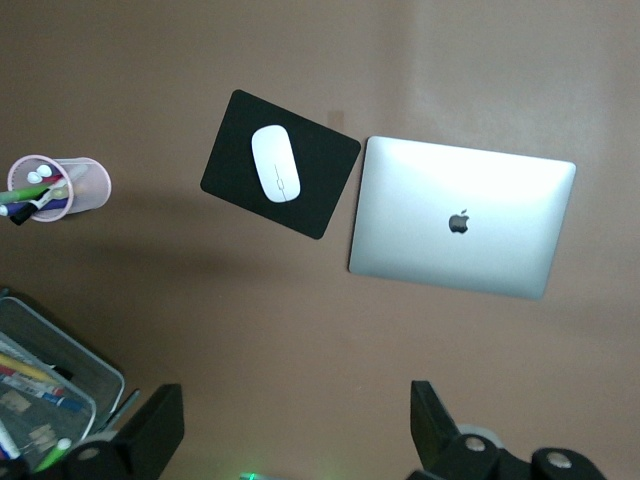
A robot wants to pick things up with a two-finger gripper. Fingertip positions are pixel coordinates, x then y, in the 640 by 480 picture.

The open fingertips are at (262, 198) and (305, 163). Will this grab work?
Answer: Yes

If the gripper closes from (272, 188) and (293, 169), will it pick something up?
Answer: No

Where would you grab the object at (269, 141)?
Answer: [[253, 169], [301, 157]]

